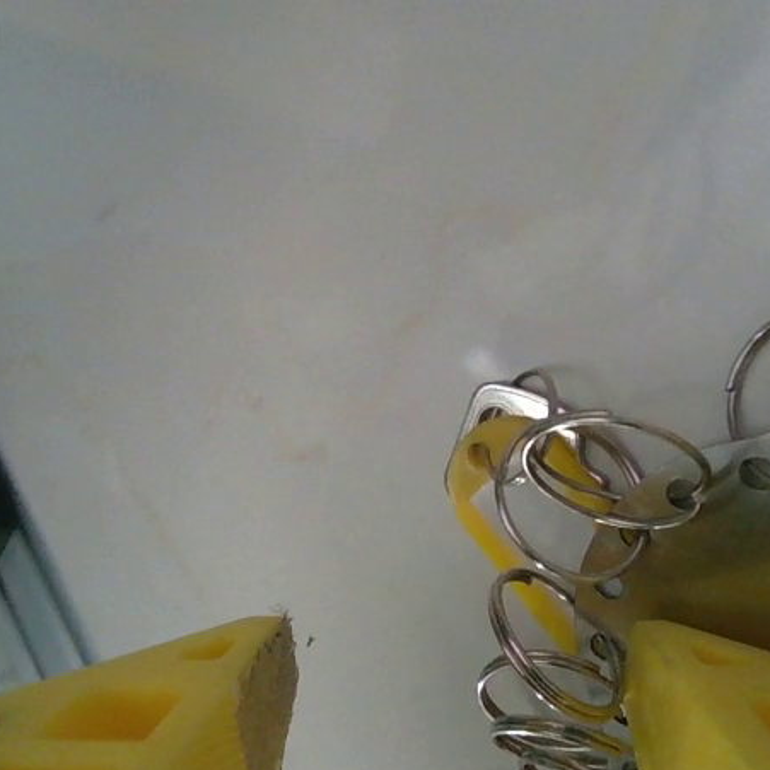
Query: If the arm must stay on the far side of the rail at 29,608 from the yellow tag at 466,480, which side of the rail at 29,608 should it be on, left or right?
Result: left
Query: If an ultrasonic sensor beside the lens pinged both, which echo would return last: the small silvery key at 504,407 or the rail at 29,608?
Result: the rail
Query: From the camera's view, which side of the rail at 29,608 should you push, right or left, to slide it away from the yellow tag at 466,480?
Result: right
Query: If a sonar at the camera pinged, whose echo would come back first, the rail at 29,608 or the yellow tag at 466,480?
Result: the yellow tag
